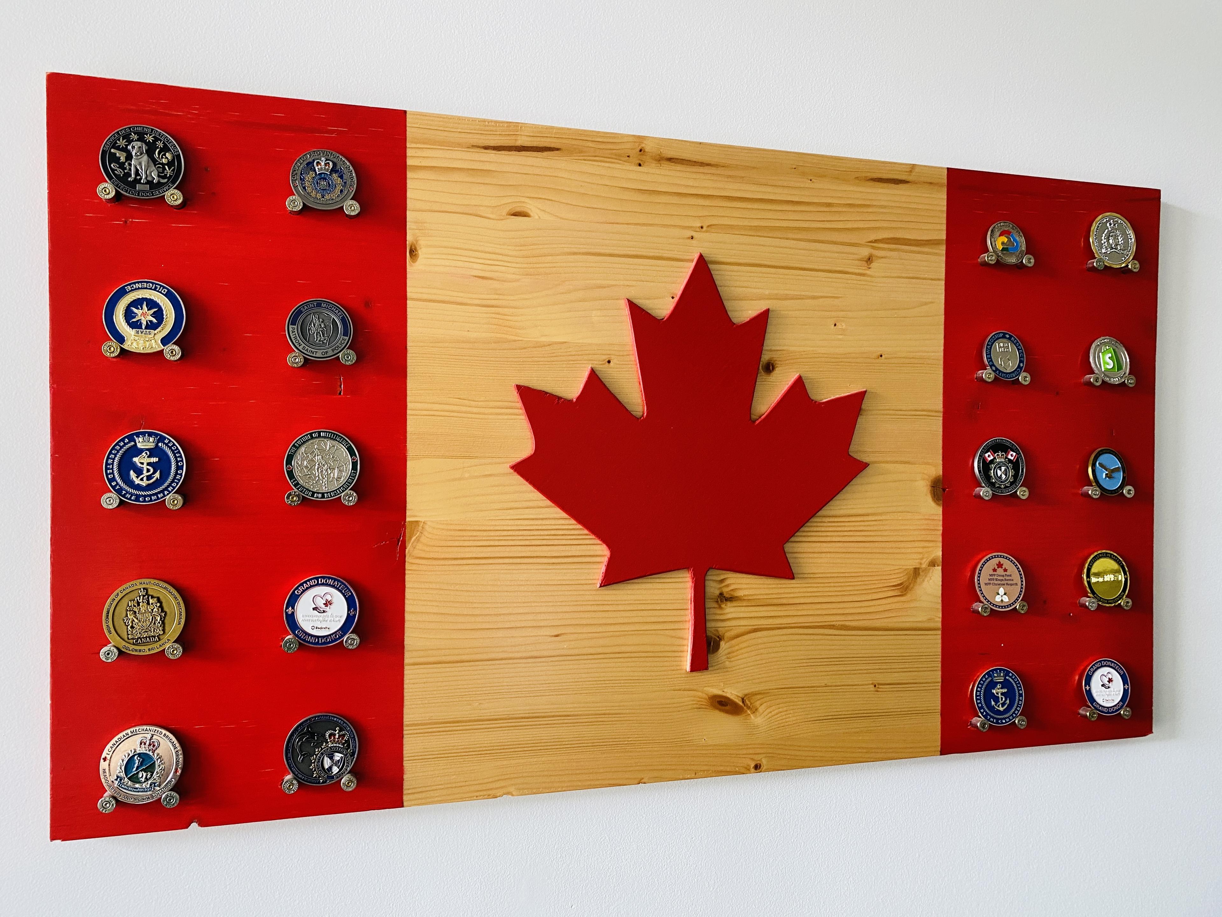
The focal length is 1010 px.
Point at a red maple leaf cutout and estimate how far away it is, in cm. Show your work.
Position in the image: (692, 454)
Endpoints: (516, 465), (860, 461)
Size in pixels = √((860 - 516)² + (465 - 461)²) = 344 px
True size ≈ 21.7 cm
Depth = focal length × true size / size in pixels = 1010 × 21.7 / 344 = 63.7 cm
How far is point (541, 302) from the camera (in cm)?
61.7
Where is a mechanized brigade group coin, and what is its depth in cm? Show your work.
Position in the image: (141, 768)
Endpoints: (98, 802), (176, 739)
Size in pixels = √((176 - 98)² + (802 - 739)²) = 100 px
True size ≈ 5.6 cm
Depth = focal length × true size / size in pixels = 1010 × 5.6 / 100 = 56.6 cm
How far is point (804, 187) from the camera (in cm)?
65.8
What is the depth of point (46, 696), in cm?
56.4
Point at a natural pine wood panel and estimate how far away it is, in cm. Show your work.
Position in the image: (535, 569)
Endpoints: (657, 779), (663, 143)
Size in pixels = √((663 - 657)² + (779 - 143)²) = 636 px
True size ≈ 39.9 cm
Depth = focal length × true size / size in pixels = 1010 × 39.9 / 636 = 63.4 cm
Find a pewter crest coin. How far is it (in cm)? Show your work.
Position in the image: (141, 161)
Endpoints: (101, 151), (181, 171)
Size in pixels = √((181 - 101)² + (171 - 151)²) = 82 px
True size ≈ 4.6 cm
Depth = focal length × true size / size in pixels = 1010 × 4.6 / 82 = 56.7 cm
